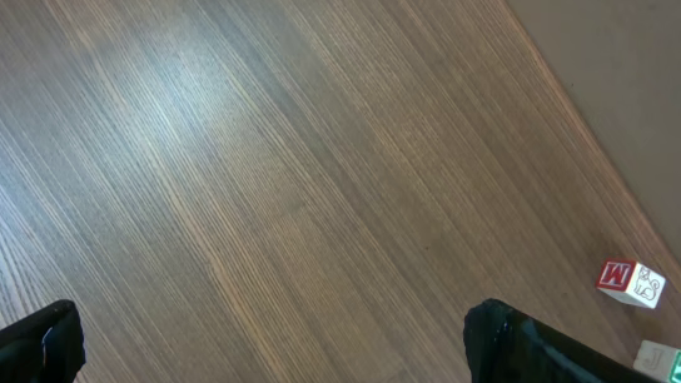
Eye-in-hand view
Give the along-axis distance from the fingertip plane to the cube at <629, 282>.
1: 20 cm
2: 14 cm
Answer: 1
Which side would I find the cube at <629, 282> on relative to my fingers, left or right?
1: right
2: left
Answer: 1
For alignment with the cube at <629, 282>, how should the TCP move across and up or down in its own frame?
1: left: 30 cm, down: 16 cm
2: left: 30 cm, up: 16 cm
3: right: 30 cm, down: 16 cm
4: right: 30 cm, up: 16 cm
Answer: 3
